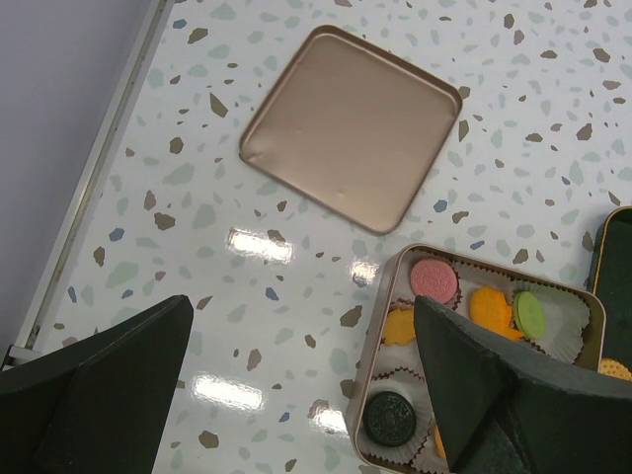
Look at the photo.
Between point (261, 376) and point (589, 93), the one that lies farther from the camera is point (589, 93).
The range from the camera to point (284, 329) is 367 mm.
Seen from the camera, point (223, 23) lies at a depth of 430 mm.
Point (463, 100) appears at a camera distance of 422 mm.
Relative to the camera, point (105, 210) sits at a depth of 384 mm.
